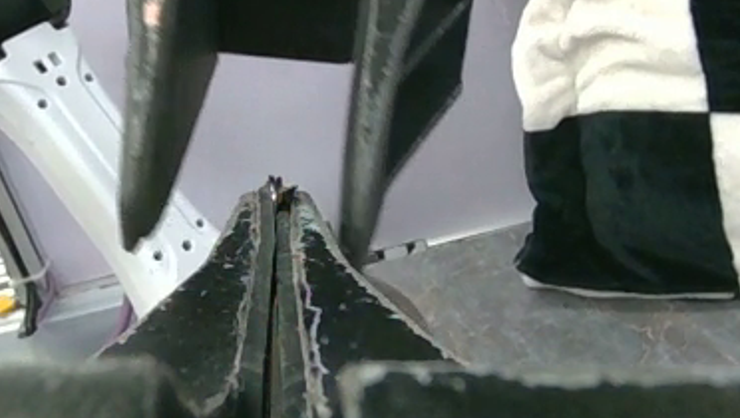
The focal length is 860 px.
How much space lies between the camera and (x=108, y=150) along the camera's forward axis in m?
0.48

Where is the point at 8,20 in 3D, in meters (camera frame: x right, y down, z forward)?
(-0.208, -0.108, 0.469)

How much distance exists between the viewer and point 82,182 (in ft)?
1.57

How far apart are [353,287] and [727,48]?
0.52 meters

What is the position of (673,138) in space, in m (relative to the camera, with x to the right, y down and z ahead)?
(0.202, -0.049, 0.598)

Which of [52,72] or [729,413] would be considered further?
[52,72]

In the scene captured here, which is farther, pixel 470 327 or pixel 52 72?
pixel 470 327

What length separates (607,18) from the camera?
0.60m

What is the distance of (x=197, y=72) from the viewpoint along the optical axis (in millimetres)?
190

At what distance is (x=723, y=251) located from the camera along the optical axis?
2.002 ft

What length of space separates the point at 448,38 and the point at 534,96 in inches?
18.61

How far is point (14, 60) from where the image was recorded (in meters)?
0.47

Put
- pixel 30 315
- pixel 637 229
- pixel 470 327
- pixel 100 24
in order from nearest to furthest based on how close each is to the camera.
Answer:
pixel 637 229 < pixel 470 327 < pixel 100 24 < pixel 30 315

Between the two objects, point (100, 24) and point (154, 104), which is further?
point (100, 24)

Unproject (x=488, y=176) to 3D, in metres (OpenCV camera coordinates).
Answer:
(0.109, -0.033, 0.829)

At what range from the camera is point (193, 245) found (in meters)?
0.50

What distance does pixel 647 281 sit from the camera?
64.1 cm

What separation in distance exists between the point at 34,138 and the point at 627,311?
16.77 inches

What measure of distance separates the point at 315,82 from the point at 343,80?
2.6 cm

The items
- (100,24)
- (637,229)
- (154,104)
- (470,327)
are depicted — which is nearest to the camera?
(154,104)

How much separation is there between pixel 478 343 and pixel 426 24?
505 millimetres

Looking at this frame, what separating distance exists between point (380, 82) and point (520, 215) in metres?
0.70

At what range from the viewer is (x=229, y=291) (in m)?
0.10
